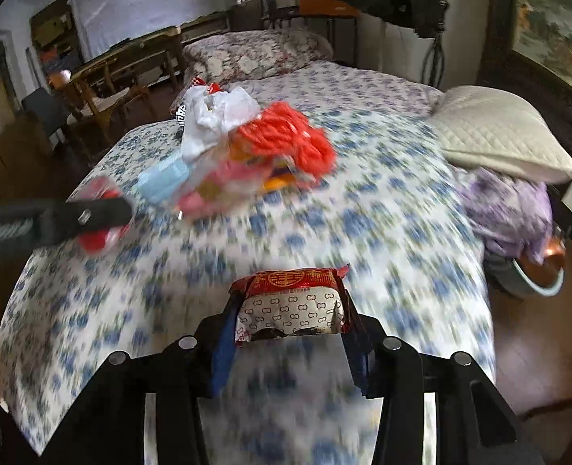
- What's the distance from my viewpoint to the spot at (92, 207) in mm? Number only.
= 100
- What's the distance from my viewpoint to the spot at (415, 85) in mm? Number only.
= 833
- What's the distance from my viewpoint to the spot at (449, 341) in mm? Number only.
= 113
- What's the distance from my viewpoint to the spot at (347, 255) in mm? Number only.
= 161
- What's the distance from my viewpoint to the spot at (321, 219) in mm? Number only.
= 183
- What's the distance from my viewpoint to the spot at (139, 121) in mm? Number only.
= 1704
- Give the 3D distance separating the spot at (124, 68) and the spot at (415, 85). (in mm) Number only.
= 1895
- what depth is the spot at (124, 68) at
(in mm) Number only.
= 1225
